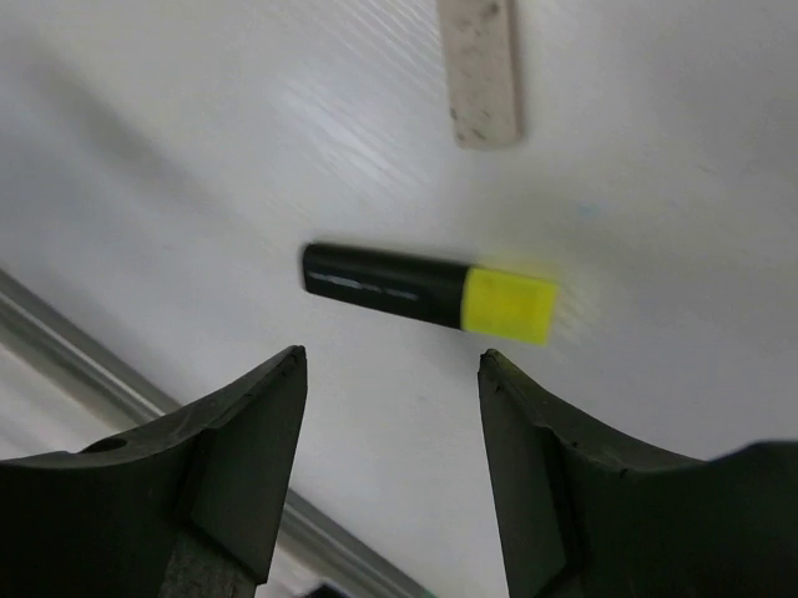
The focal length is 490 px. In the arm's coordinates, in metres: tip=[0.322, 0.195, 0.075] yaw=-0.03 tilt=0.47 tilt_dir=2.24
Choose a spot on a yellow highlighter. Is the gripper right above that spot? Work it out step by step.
Yellow highlighter: pixel (447, 293)
Where the gripper would land: (433, 289)
Gap right in the image ≈ 0.006 m
Gap up in the image ≈ -0.001 m
Image right, in the arm's axes = (cos(yaw), sin(yaw)) = (cos(-0.03), sin(-0.03)) = (1.000, -0.030)
Image up, in the arm's axes = (-sin(yaw), cos(yaw)) = (0.030, 1.000)
Move = gap right · image right + gap up · image up = 0.006 · (1.000, -0.030) + (-0.001) · (0.030, 1.000) = (0.006, -0.001) m
Goal = tip + move = (0.322, 0.195) + (0.006, -0.001) = (0.328, 0.194) m
Distance to move = √(0.006² + (-0.001)²) = 0.006 m
Lined up (within 0.02 m)? 0.006 < 0.02, so yes
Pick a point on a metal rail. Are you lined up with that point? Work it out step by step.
Metal rail: pixel (54, 345)
Where the gripper would land: (433, 289)
Gap right in the image ≈ -0.268 m
Gap up in the image ≈ -0.098 m
Image right, in the arm's axes = (cos(yaw), sin(yaw)) = (cos(-0.03), sin(-0.03)) = (1.000, -0.030)
Image up, in the arm's axes = (-sin(yaw), cos(yaw)) = (0.030, 1.000)
Move = gap right · image right + gap up · image up = -0.268 · (1.000, -0.030) + (-0.098) · (0.030, 1.000) = (-0.271, -0.090) m
Goal = tip + move = (0.322, 0.195) + (-0.271, -0.090) = (0.051, 0.105) m
Distance to move = √((-0.271)² + (-0.090)²) = 0.286 m
Lined up (within 0.02 m)? 0.286 ≥ 0.02, so no
